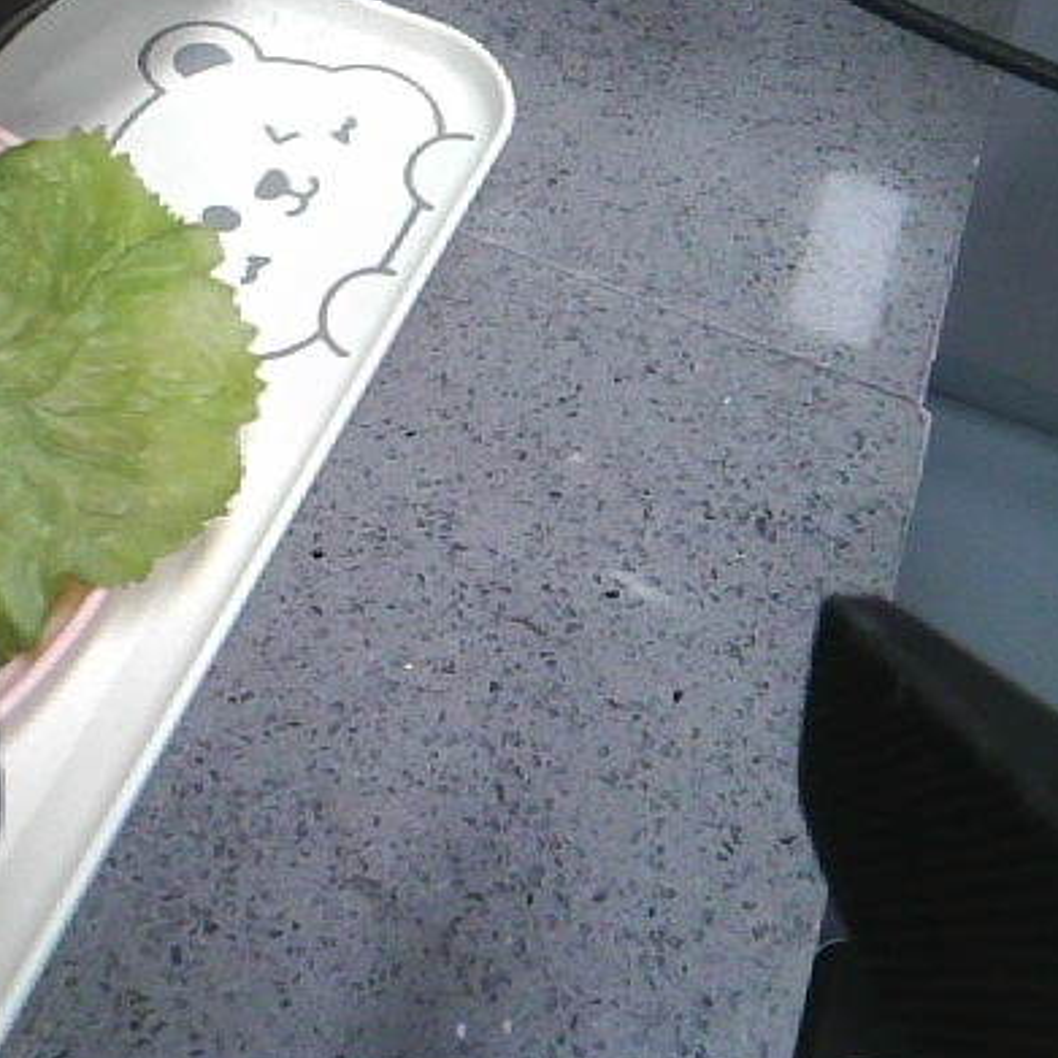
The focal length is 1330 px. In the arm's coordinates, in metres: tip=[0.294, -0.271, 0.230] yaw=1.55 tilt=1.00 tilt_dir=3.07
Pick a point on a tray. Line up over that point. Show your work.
Tray: pixel (307, 117)
Going straight down, the gripper lands at: (312, 1027)
Error right in the image ~ -0.009 m
Error up in the image ~ 0.233 m
Image right, in the arm's axes = (cos(yaw), sin(yaw)) = (cos(1.55), sin(1.55)) = (0.021, 1.000)
Image up, in the arm's axes = (-sin(yaw), cos(yaw)) = (-1.000, 0.021)
Move = error right * image right + error up * image up = -0.009 * (0.021, 1.000) + 0.233 * (-1.000, 0.021) = (-0.233, -0.004) m
New position = tip + move = (0.294, -0.271) + (-0.233, -0.004) = (0.061, -0.275) m
Distance to move = sqrt((-0.233)**2 + (-0.004)**2) = 0.233 m
Lined up before the move (within 0.02 m)? 0.233 >= 0.02, so no
